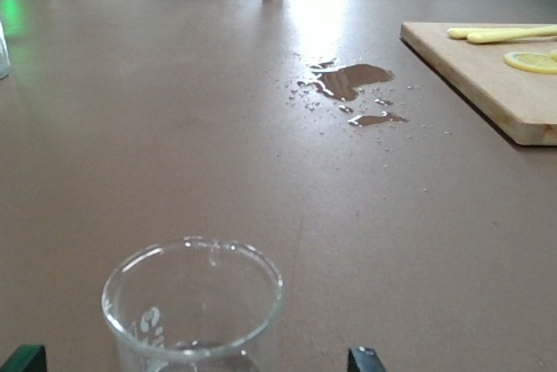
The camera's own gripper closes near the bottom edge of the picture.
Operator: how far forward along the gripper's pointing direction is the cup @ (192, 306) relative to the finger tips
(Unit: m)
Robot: 0.013 meters
